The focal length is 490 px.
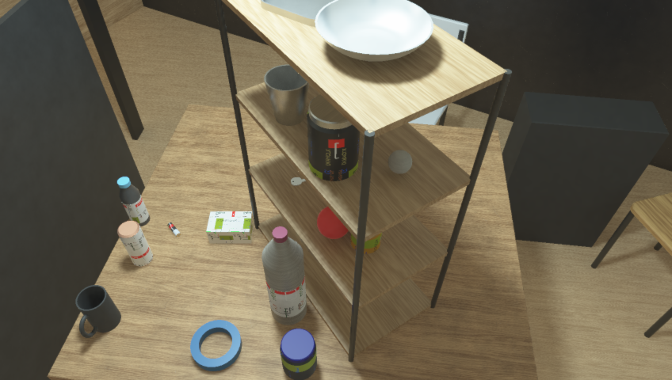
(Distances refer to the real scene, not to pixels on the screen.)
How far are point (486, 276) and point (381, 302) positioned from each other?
0.292 m

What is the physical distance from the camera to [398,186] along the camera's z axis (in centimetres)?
85.8

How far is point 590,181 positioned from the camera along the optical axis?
216.9cm

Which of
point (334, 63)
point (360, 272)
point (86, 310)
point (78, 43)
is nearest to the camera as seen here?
point (334, 63)

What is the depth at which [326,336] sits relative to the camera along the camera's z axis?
1.159m

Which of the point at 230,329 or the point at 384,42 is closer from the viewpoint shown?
the point at 384,42

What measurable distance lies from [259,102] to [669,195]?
1980 mm

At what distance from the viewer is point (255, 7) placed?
82.4cm

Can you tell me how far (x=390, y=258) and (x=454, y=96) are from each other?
1.481 ft

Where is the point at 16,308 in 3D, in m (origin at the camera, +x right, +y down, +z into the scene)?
(-0.924, 0.342, 1.410)

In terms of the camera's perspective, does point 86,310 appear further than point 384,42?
Yes

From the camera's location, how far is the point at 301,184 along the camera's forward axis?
116.4 centimetres

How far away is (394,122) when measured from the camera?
0.627 metres

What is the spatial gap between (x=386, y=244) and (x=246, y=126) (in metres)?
0.815

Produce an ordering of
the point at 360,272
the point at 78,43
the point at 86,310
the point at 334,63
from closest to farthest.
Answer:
the point at 334,63 < the point at 360,272 < the point at 86,310 < the point at 78,43

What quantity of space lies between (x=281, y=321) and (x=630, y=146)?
65.02 inches

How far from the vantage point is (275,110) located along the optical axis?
942 millimetres

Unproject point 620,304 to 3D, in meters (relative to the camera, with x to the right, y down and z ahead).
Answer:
(1.333, 0.537, 2.288)

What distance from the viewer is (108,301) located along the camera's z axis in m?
1.118

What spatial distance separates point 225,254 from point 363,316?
409 mm

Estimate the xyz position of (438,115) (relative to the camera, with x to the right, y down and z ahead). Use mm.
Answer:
(524, -382, 2489)

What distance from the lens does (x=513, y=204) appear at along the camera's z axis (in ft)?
7.666
